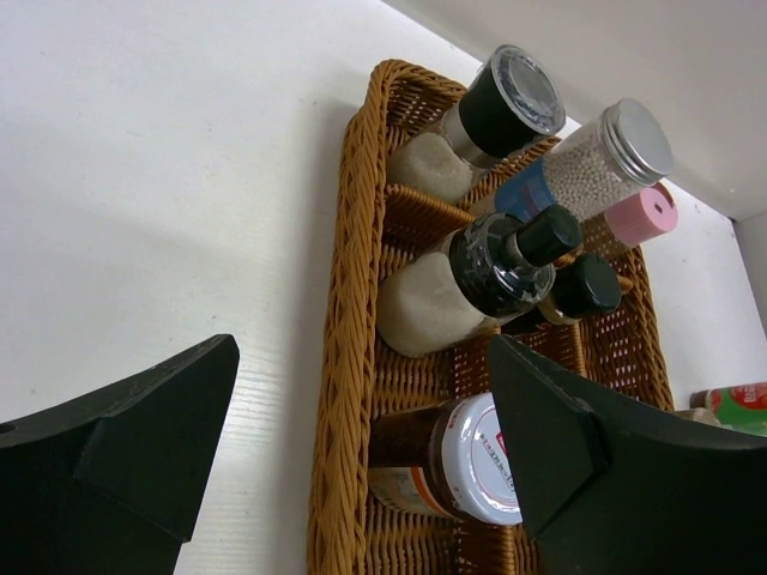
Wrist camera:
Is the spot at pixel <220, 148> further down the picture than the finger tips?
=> no
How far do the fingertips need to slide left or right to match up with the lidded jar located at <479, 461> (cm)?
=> right by 5.3
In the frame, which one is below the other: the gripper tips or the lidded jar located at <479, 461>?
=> the lidded jar located at <479, 461>
